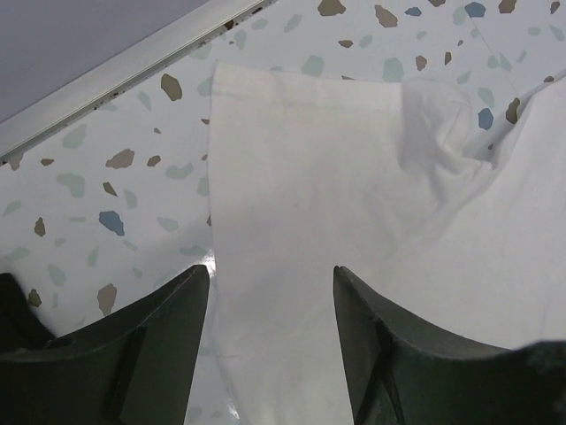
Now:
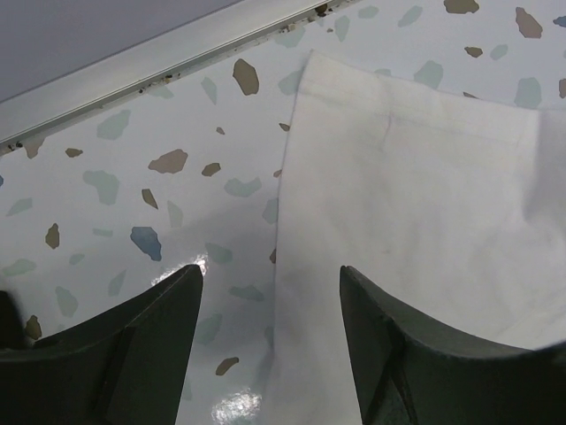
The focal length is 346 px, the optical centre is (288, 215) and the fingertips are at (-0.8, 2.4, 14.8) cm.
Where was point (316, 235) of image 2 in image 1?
[240, 200]
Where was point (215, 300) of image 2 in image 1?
[170, 260]
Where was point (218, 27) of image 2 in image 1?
[149, 50]
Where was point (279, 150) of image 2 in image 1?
[203, 139]
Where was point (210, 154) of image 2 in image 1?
[152, 149]
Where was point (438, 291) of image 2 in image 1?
[339, 231]
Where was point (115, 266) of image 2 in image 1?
[90, 243]
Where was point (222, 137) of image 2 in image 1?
[159, 135]
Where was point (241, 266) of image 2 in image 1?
[186, 231]
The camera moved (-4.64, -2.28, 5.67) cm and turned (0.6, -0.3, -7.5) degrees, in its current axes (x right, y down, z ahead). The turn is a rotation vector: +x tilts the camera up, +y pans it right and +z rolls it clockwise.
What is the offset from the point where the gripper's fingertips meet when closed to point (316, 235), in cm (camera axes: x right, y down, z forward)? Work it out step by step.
Same point in image 1: (240, 200)
Lens distortion: small
With the camera's turn undone = (240, 200) rotated by (-0.6, 0.3, 7.5) degrees = (244, 198)
Parallax in x = 244 - 316 = -72 px
Pixels from centre = 244 - 288 = -44 px
Depth = (focal length · move right - pixels from centre · move ahead) / parallax = (346 · (-4.64) - (-44) · 5.67) / (-72) = (-1605.44 - (-249.48)) / (-72) = -1355.96 / (-72) = 18.8 cm
Right of the camera = (x - centre x) · depth / focal length = (316 - 288) · 18.8 / 346 = 1.5 cm
Down from the camera = (y - centre y) · depth / focal length = (235 - 215) · 18.8 / 346 = 1.1 cm
Offset = (right, down, depth) - fingertips = (1.5, 1.1, 18.8) - (-0.8, 2.4, 14.8) = (2.3, -1.3, 4.0) cm
Between the fingers? no
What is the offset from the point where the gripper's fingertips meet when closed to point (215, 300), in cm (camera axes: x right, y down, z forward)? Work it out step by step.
Same point in image 1: (170, 260)
Lens distortion: small
With the camera's turn undone = (170, 260) rotated by (-0.6, 0.3, 7.5) degrees = (167, 248)
Parallax in y = 248 - 300 = -52 px
Pixels from centre = 248 - 215 = 33 px
Depth = (focal length · move down - pixels from centre · move ahead) / parallax = (346 · (-2.28) - 33 · 5.67) / (-52) = (-788.88 - 187.11) / (-52) = -975.99 / (-52) = 18.8 cm
Right of the camera = (x - centre x) · depth / focal length = (215 - 288) · 18.8 / 346 = -4.0 cm
Down from the camera = (y - centre y) · depth / focal length = (300 - 215) · 18.8 / 346 = 4.6 cm
Offset = (right, down, depth) - fingertips = (-4.0, 4.6, 18.8) - (-0.8, 2.4, 14.8) = (-3.2, 2.2, 4.0) cm
Between the fingers? no
